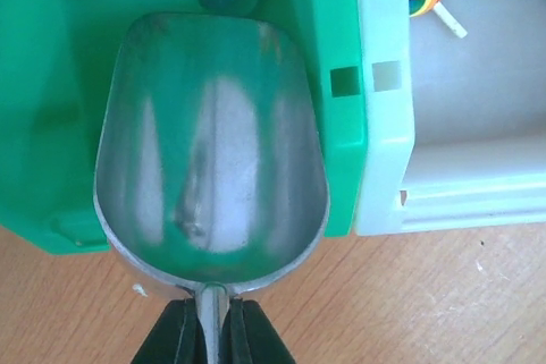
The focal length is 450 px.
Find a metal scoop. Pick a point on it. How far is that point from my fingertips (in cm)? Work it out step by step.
Where the fingertips would meet: pixel (214, 326), depth ≈ 9.5 cm
Metal scoop: pixel (211, 195), depth ≈ 11.8 cm
Ahead = object depth - fingertip depth = 11.8 - 9.5 = 2.3 cm
Right of the fingertips ≈ -0.1 cm
Down from the fingertips ≈ -2.7 cm
Straight-line distance = sqrt(ahead^2 + right^2 + down^2) = sqrt(2.3^2 + (-0.1)^2 + (-2.7)^2) = 3.5 cm
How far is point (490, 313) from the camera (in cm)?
19.0
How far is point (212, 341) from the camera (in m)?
0.081
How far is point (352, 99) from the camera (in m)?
0.108
